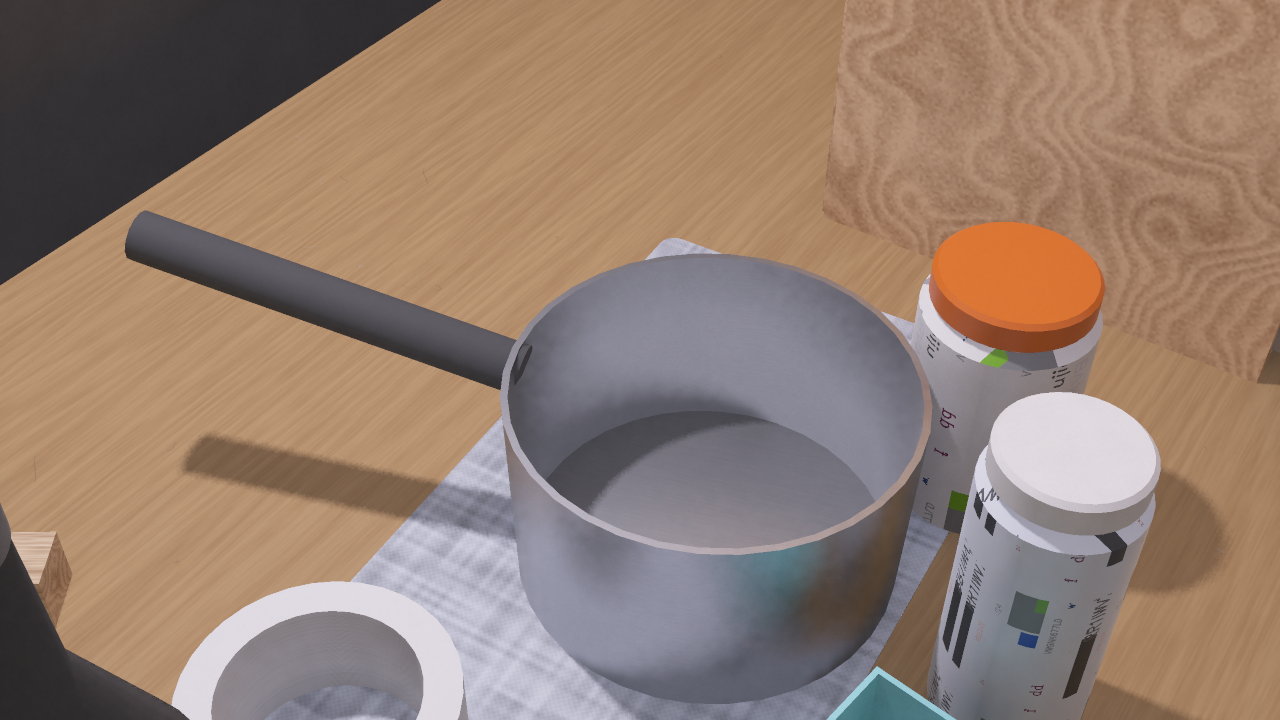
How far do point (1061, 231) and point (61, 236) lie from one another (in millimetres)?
592

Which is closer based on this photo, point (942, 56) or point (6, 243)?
point (942, 56)

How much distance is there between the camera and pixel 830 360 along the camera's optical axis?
2.217 ft

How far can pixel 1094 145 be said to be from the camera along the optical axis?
2.371 ft

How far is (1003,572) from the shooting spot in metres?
0.522

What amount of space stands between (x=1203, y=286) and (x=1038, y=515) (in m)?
0.286

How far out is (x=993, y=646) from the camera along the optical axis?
0.546 m

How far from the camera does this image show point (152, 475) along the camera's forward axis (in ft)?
2.291

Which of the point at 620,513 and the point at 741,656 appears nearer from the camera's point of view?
the point at 741,656

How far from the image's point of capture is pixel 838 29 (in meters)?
0.989

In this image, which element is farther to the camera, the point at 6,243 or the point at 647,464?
the point at 6,243

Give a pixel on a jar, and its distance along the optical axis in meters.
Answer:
(997, 343), 0.596 meters

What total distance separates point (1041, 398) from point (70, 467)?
0.437m

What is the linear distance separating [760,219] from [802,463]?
18.8cm

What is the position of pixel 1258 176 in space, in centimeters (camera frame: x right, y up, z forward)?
(27.7, 8.2, 68.5)

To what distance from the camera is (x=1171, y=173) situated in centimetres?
70.9

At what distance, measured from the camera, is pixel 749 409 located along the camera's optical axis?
72.0 centimetres

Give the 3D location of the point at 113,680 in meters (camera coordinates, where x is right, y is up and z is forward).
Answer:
(-0.121, -0.074, 0.352)
